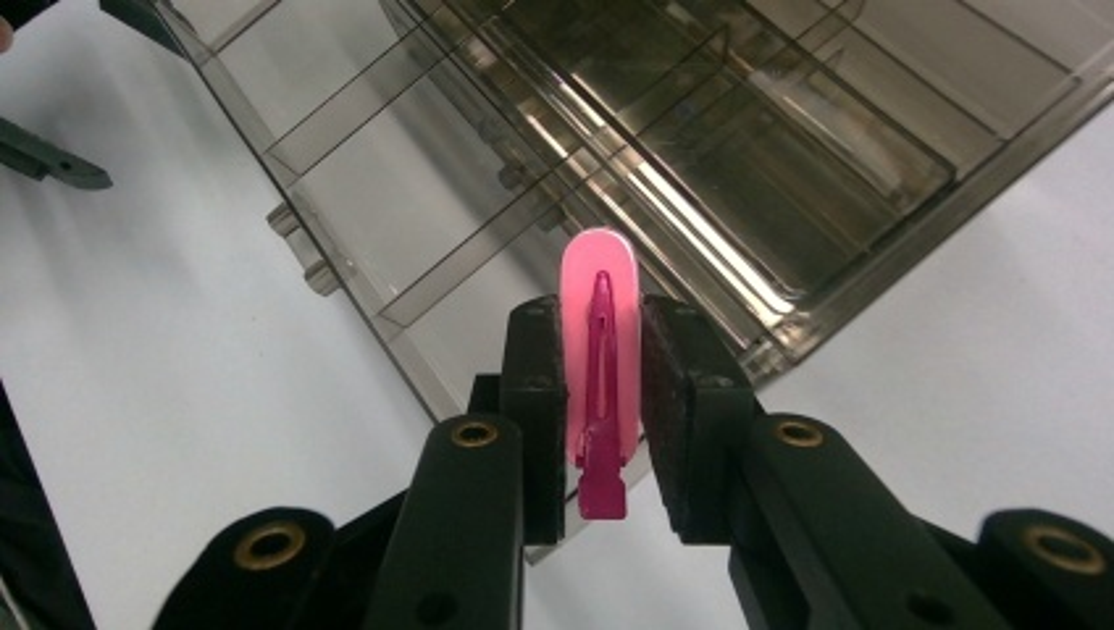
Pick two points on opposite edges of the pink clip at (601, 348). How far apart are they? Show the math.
Real size ≈ 4.7 cm
Endpoints: (596, 229), (610, 518)
Size in the image = √((610 − 596)² + (518 − 229)²) = 289 px
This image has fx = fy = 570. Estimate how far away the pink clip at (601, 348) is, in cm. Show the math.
Distance from the camera = focal length × real size ÷ size in the image = 570 × 4.7 ÷ 289 = 9.3 cm
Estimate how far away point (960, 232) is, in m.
0.22
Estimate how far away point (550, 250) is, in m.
0.25
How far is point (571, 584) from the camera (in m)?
0.21
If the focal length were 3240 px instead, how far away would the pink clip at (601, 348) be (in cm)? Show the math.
Distance from the camera = focal length × real size ÷ size in the image = 3240 × 4.7 ÷ 289 = 52.7 cm
